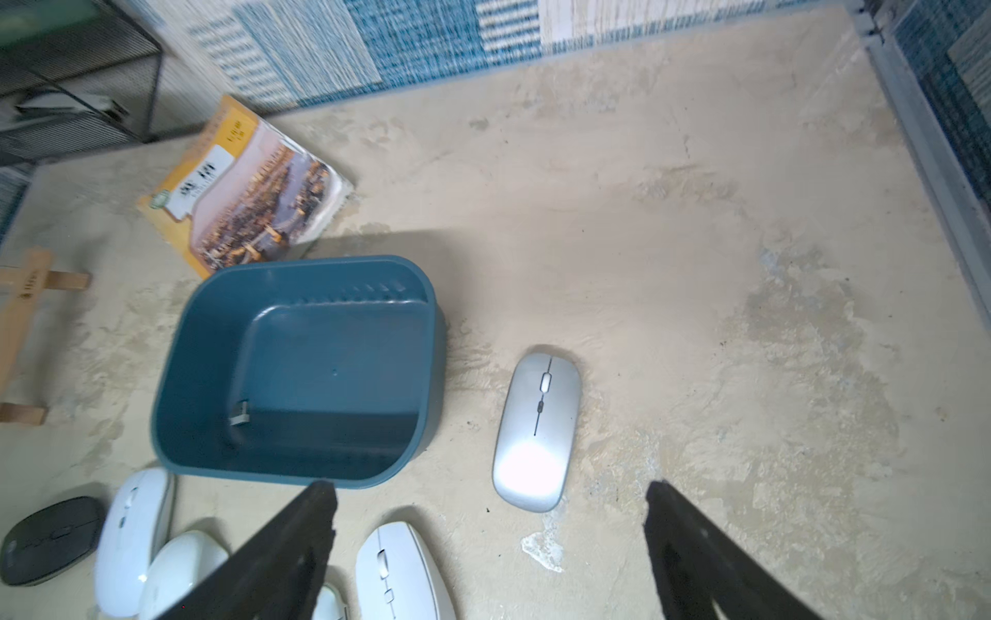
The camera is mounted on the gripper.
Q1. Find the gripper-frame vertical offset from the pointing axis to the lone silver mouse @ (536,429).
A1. 11.1 centimetres down

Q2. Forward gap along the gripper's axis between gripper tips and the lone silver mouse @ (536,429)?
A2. Around 13.9 centimetres

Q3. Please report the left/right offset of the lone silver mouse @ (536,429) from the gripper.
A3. 3.4 centimetres to the right

